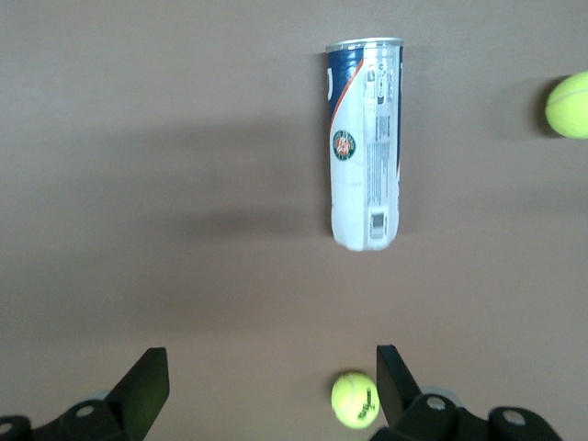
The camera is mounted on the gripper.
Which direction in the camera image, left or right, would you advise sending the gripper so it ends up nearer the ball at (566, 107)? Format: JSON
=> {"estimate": "right"}
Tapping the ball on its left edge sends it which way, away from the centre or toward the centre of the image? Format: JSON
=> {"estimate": "away from the centre"}
